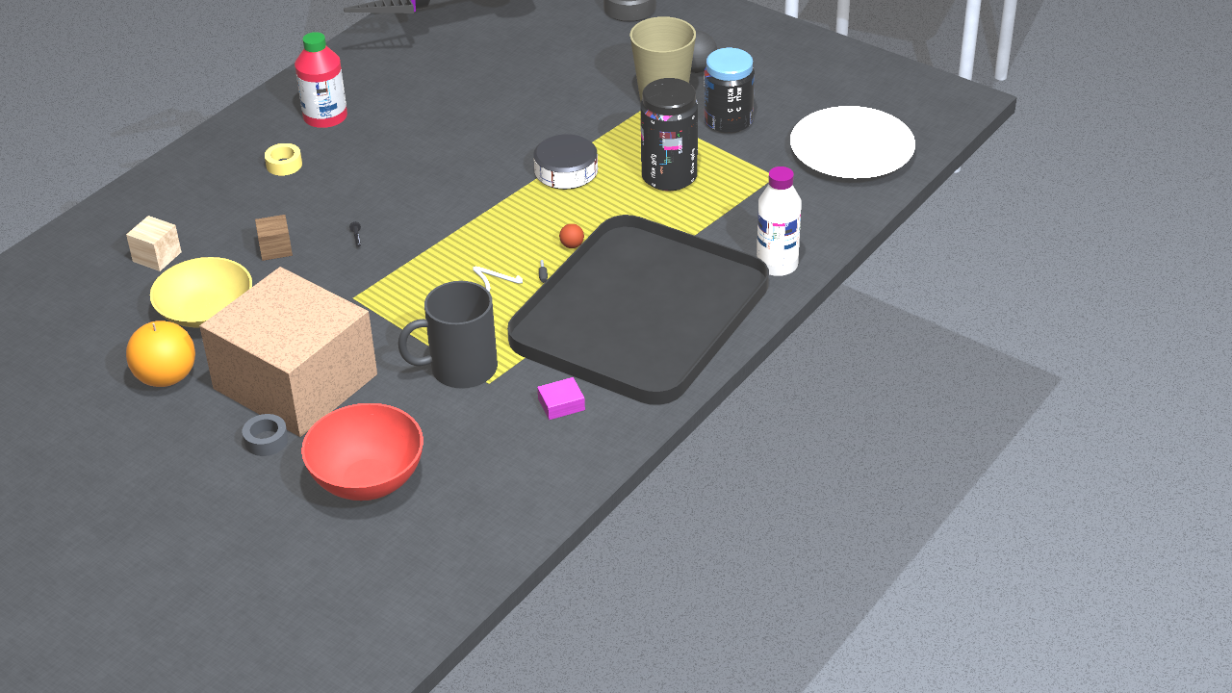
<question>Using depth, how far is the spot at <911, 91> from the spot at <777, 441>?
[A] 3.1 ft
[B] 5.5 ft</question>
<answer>[A]</answer>
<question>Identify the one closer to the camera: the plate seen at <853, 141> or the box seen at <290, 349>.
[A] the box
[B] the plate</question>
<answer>[A]</answer>
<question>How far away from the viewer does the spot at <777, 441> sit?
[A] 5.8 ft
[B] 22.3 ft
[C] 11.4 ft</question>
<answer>[C]</answer>
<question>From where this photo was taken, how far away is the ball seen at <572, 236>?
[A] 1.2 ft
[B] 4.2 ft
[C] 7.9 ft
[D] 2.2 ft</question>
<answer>[C]</answer>
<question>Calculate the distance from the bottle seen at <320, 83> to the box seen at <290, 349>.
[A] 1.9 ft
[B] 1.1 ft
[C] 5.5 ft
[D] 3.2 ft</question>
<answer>[A]</answer>
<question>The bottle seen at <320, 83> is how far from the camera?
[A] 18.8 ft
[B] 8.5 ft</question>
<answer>[B]</answer>
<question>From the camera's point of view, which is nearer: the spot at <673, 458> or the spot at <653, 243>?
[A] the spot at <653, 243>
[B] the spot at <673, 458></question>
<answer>[A]</answer>
